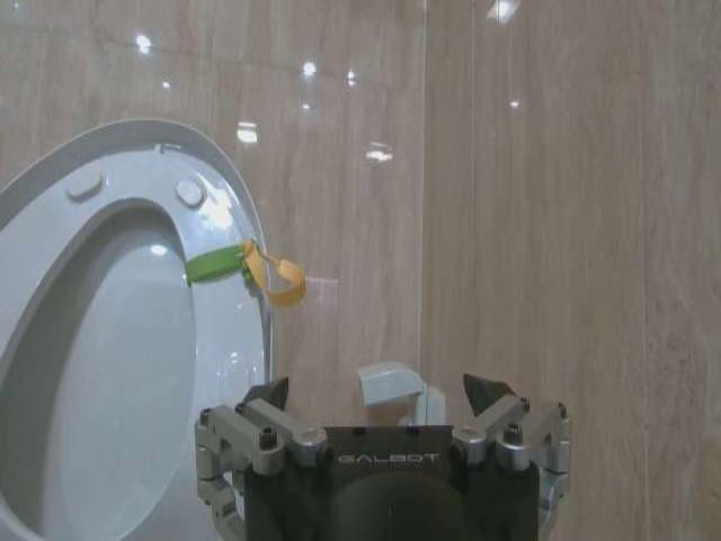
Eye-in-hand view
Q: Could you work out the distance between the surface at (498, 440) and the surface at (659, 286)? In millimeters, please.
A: ~248 mm.
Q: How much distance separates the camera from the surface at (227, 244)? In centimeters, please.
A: ~46.7 cm.
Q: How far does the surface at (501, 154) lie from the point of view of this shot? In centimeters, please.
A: ~51.9 cm.
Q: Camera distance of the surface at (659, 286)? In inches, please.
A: ~11.1 in.
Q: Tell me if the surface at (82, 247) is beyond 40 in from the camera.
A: No.
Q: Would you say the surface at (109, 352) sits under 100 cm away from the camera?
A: Yes.
